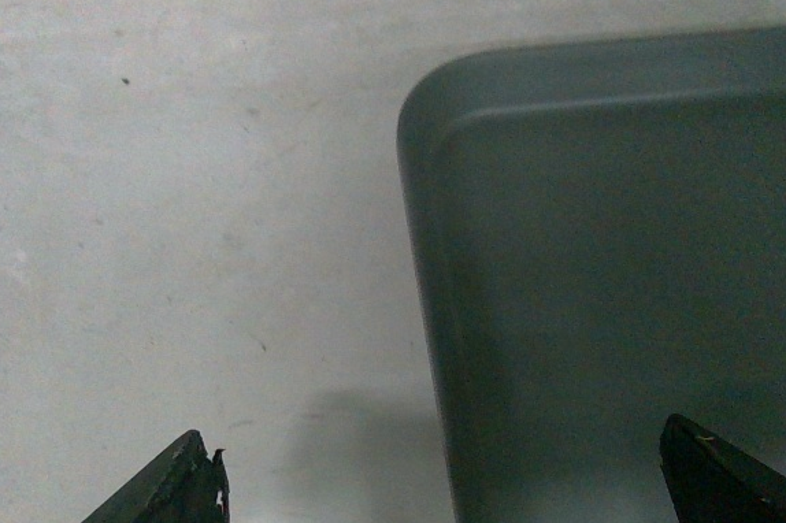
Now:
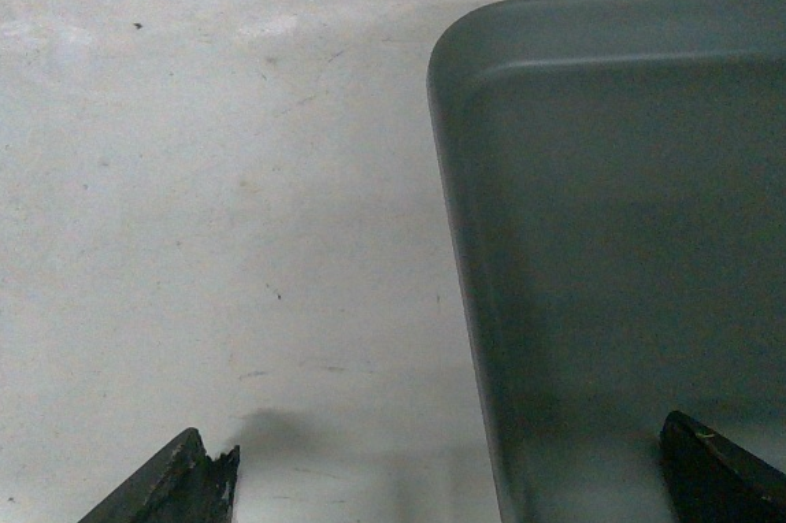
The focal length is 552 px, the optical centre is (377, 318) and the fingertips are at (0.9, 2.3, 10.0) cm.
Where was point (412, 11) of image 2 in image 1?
[386, 57]
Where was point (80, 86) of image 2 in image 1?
[73, 145]
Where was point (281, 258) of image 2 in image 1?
[265, 309]
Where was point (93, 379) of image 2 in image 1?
[94, 433]
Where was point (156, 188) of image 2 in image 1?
[147, 243]
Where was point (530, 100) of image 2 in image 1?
[496, 145]
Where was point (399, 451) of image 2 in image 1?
[376, 492]
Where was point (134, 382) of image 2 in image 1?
[132, 434]
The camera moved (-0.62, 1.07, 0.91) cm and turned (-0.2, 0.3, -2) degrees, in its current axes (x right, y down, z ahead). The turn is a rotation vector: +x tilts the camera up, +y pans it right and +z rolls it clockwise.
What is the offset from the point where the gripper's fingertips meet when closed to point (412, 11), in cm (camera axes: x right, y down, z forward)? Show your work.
In image 1: (386, 57)
Lens distortion: small
Without the rotation = (386, 57) rotated by (0.2, -0.3, 2) degrees = (392, 55)
Shift in y = 55 - 11 = 44 px
Pixels from centre = 55 - 318 = -263 px
Depth = (focal length × move down - pixels from centre × move ahead) / shift = (552 × 1.07 - (-263) × 0.91) / 44 = (590.64 - (-239.33)) / 44 = 829.97 / 44 = 18.9 cm
Right of the camera = (x - centre x) × depth / focal length = (412 - 377) × 18.9 / 552 = 1.2 cm
Down from the camera = (y - centre y) × depth / focal length = (11 - 318) × 18.9 / 552 = -10.5 cm
From the fingertips = (right, down, depth) - fingertips = (1.2, -10.5, 18.9) - (0.9, 2.3, 10.0) = (0.3, -12.8, 8.9) cm
Would closing now pinch that exact spot? no
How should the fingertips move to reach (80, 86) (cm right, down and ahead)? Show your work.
In image 1: (73, 145)
Lens distortion: small
Without the rotation = (73, 145) rotated by (0.2, -0.3, 2) degrees = (75, 132)
Shift in y = 132 - 86 = 46 px
Pixels from centre = 132 - 318 = -186 px
Depth = (focal length × move down - pixels from centre × move ahead) / shift = (552 × 1.07 - (-186) × 0.91) / 46 = (590.64 - (-169.26)) / 46 = 759.9 / 46 = 16.5 cm
Right of the camera = (x - centre x) × depth / focal length = (80 - 377) × 16.5 / 552 = -8.9 cm
Down from the camera = (y - centre y) × depth / focal length = (86 - 318) × 16.5 / 552 = -6.9 cm
From the fingertips = (right, down, depth) - fingertips = (-8.9, -6.9, 16.5) - (0.9, 2.3, 10.0) = (-9.8, -9.2, 6.5) cm
Would closing now pinch that exact spot? no
